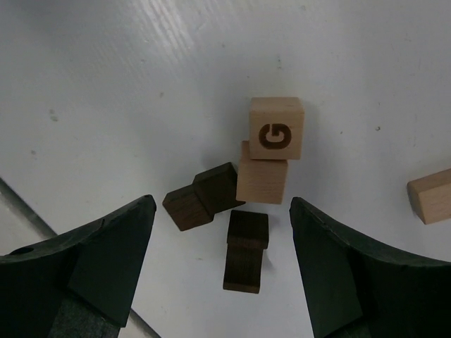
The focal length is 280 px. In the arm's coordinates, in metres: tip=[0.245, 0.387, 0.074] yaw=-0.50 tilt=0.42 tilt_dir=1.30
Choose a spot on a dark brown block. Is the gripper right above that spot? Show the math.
Dark brown block: pixel (182, 203)
Spot straight below the gripper: (232, 158)
Offset right in the picture: about -0.037 m
Offset up in the picture: about -0.033 m
Picture right, in the arm's axes = (cos(yaw), sin(yaw)) = (cos(-0.50), sin(-0.50)) = (0.878, -0.479)
Picture up, in the arm's axes = (-sin(yaw), cos(yaw)) = (0.479, 0.878)
Move = offset right * picture right + offset up * picture up = -0.037 * (0.878, -0.479) + (-0.033) * (0.479, 0.878) = (-0.048, -0.011) m
Target = tip + move = (0.245, 0.387) + (-0.048, -0.011) = (0.197, 0.376) m
Length of the move = sqrt((-0.048)^2 + (-0.011)^2) = 0.049 m
Lined up (within 0.02 m)? 0.049 >= 0.02, so no
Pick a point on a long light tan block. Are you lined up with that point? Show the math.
Long light tan block: pixel (262, 177)
Spot straight below the gripper: (232, 158)
Offset right in the picture: about 0.021 m
Offset up in the picture: about 0.001 m
Picture right, in the arm's axes = (cos(yaw), sin(yaw)) = (cos(-0.50), sin(-0.50)) = (0.878, -0.479)
Picture up, in the arm's axes = (-sin(yaw), cos(yaw)) = (0.479, 0.878)
Move = offset right * picture right + offset up * picture up = 0.021 * (0.878, -0.479) + 0.001 * (0.479, 0.878) = (0.019, -0.009) m
Target = tip + move = (0.245, 0.387) + (0.019, -0.009) = (0.264, 0.378) m
Length of the move = sqrt(0.019^2 + (-0.009)^2) = 0.021 m
Lined up (within 0.02 m)? 0.021 >= 0.02, so no
